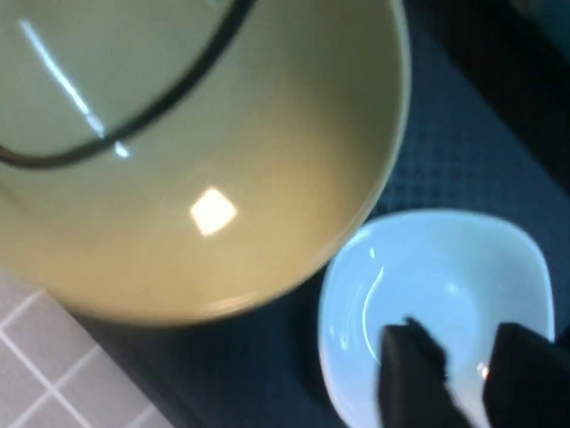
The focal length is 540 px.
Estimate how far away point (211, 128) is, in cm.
32.4
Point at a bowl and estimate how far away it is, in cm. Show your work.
Pixel: (442, 266)
Opposite edges: (319, 319), (553, 317)
Span in pixels = √((553 - 319)² + (319 - 317)²) = 234 px
Physical span ≈ 13.5 cm
Distance from the camera = focal length · physical span / span in pixels = 540 · 13.5 / 234 = 31.2 cm
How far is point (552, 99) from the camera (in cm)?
32.9
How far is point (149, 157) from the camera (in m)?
0.323
